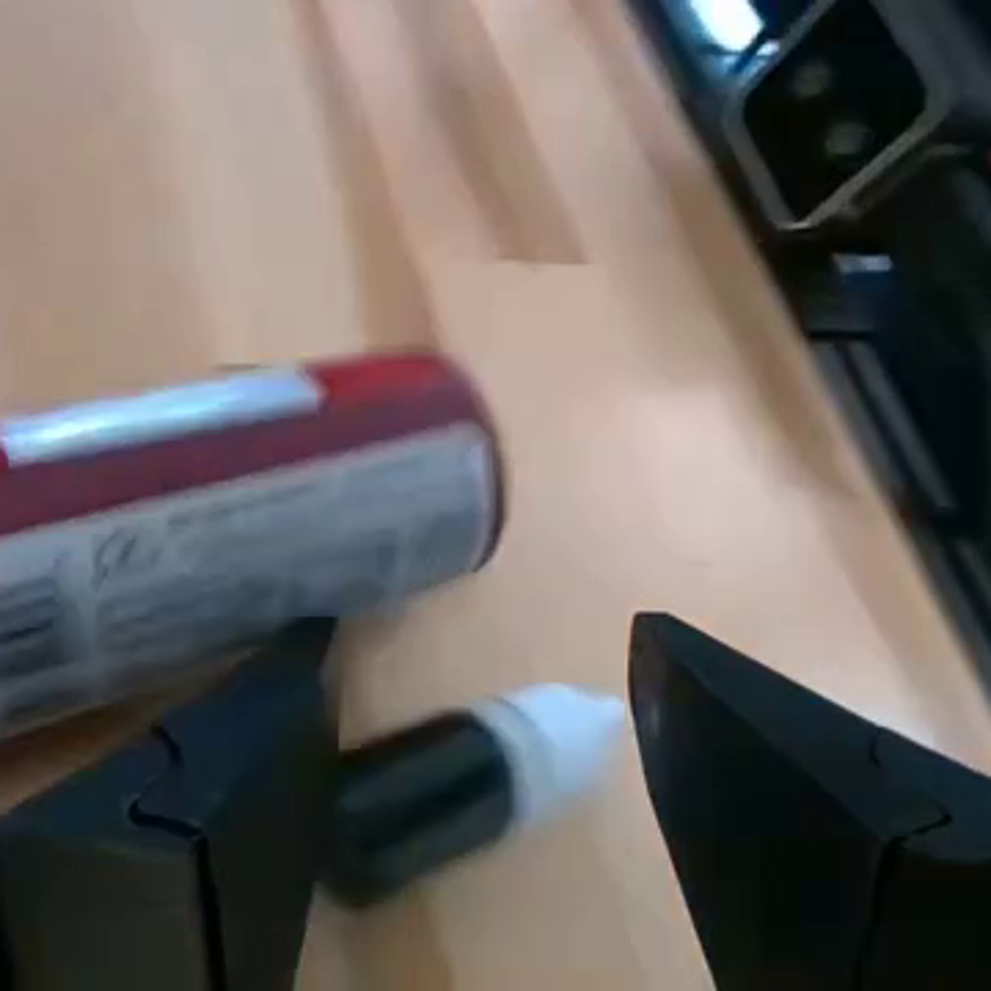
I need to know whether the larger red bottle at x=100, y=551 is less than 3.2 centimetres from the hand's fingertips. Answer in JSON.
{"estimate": false}

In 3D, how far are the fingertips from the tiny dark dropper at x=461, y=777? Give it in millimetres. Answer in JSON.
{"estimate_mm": 16}

